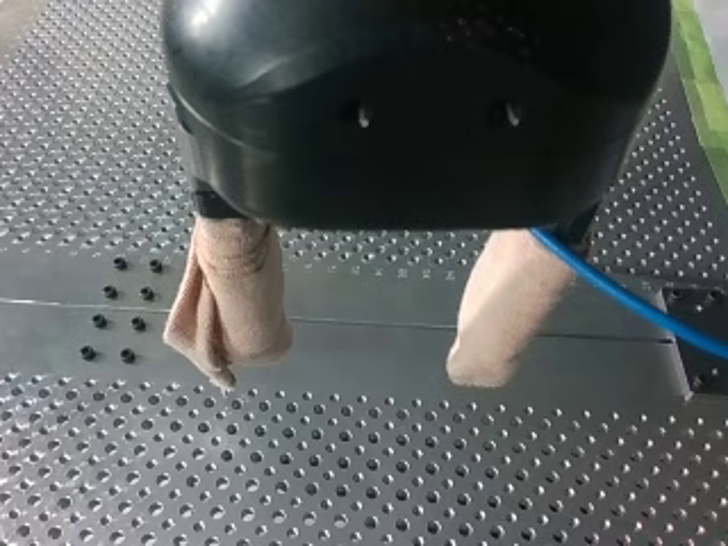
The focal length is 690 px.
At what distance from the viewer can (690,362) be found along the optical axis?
1.741 ft

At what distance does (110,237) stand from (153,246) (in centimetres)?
4.1

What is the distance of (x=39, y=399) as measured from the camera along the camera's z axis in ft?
1.614

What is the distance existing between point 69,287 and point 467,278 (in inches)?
12.99

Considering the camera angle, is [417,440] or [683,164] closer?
[417,440]

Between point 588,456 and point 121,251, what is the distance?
40.5cm

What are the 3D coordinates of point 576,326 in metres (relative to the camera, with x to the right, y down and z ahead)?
(0.169, 0.043, 0.556)

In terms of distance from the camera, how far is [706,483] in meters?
0.472

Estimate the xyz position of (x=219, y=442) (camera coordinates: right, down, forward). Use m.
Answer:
(-0.101, 0.118, 0.476)

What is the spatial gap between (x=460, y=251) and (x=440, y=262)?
0.075ft

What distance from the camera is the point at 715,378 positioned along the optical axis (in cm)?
52.3

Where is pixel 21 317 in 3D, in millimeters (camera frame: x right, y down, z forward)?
(-271, 35, 538)

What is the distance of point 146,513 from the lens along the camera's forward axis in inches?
17.35

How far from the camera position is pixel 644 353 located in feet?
1.780

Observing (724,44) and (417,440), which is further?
(724,44)

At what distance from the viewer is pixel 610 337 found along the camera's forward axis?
21.69 inches

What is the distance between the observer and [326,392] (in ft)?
1.660

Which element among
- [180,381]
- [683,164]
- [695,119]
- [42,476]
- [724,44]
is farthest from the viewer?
[724,44]

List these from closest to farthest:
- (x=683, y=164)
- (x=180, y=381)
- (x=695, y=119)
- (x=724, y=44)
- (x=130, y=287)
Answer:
(x=180, y=381) → (x=130, y=287) → (x=683, y=164) → (x=695, y=119) → (x=724, y=44)

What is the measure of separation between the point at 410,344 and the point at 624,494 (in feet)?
0.592

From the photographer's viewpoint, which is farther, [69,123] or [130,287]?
[69,123]

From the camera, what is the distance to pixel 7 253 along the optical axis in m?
0.582

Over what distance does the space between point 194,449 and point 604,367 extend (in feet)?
1.017
